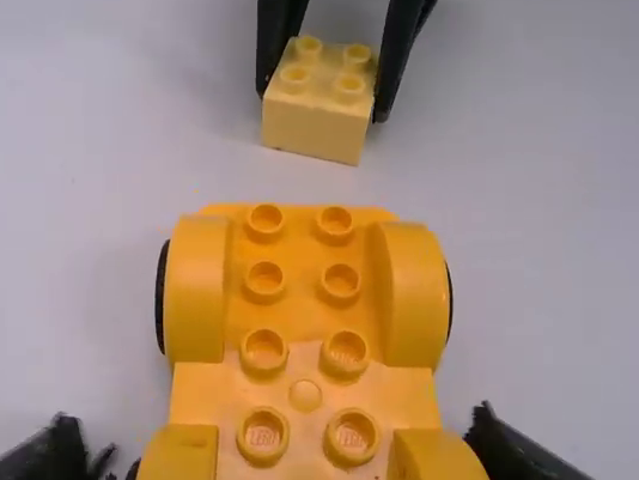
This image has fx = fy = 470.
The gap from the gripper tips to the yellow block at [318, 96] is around 101 millimeters.
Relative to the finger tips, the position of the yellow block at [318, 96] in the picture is higher.
